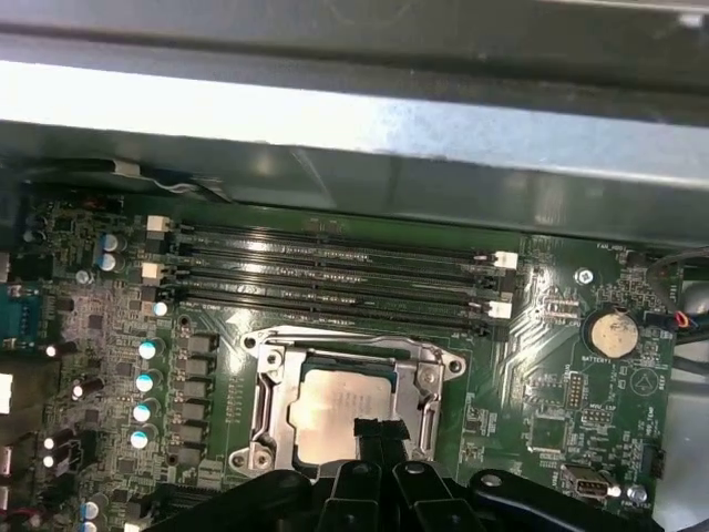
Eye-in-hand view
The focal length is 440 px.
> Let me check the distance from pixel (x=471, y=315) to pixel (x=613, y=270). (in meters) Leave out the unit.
0.067
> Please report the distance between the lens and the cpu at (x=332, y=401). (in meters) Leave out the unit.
0.195
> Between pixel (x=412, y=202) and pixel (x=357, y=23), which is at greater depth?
pixel (x=412, y=202)
